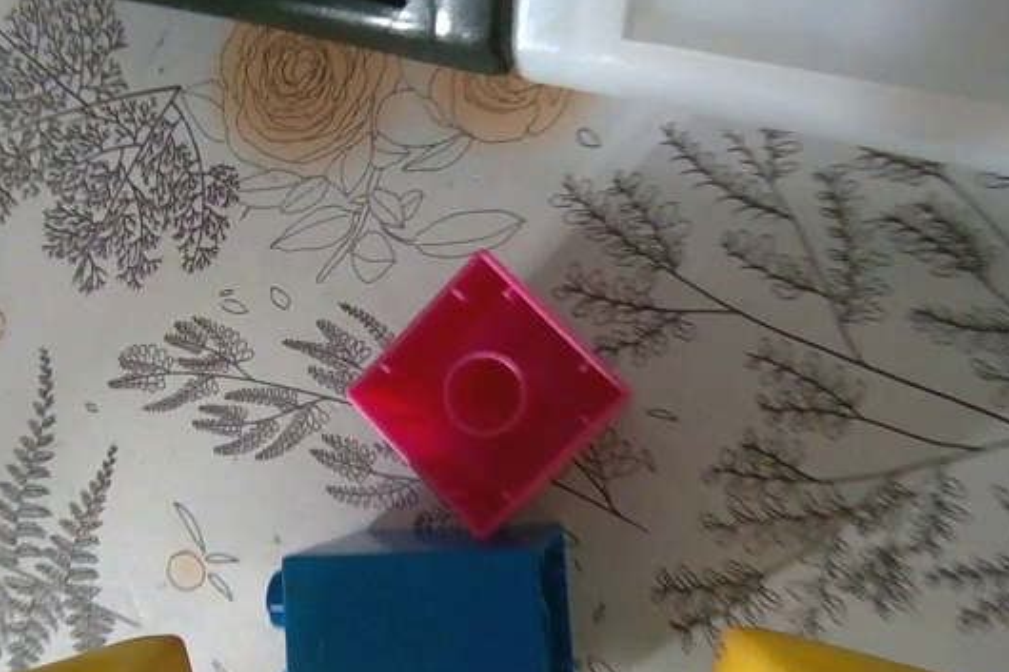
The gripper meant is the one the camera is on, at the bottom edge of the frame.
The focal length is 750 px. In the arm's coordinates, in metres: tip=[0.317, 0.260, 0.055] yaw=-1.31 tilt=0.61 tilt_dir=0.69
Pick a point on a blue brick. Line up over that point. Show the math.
Blue brick: at (427, 640)
Where the gripper would land: (470, 654)
Gap right in the picture ≈ -0.007 m
Gap up in the picture ≈ 0.002 m
Picture right, in the arm's axes = (cos(yaw), sin(yaw)) = (cos(-1.31), sin(-1.31)) = (0.258, -0.966)
Picture up, in the arm's axes = (-sin(yaw), cos(yaw)) = (0.966, 0.258)
Move = gap right * picture right + gap up * picture up = -0.007 * (0.258, -0.966) + 0.002 * (0.966, 0.258) = (0.000, 0.007) m
Goal = tip + move = (0.317, 0.260) + (0.000, 0.007) = (0.317, 0.267) m
Distance to move = sqrt(0.000^2 + 0.007^2) = 0.007 m
Lined up already (within 0.02 m)? 0.007 < 0.02, so yes
